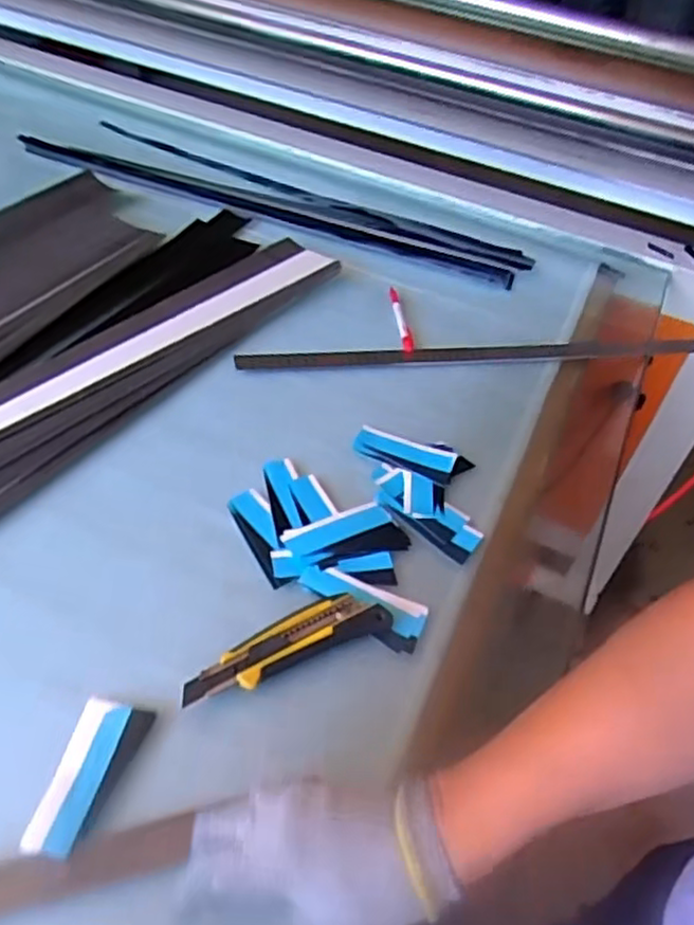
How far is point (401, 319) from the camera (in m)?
0.875
